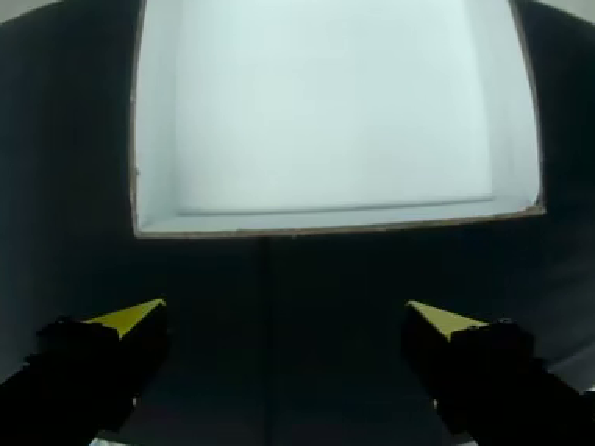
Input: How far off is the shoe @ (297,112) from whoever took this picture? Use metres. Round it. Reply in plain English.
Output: This image doesn't seem to have a shoe in it.
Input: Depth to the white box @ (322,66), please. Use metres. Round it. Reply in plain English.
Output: The camera sees the white box @ (322,66) at a depth of 0.33 m.
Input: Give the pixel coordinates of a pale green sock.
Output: The camera can't see the pale green sock from here.
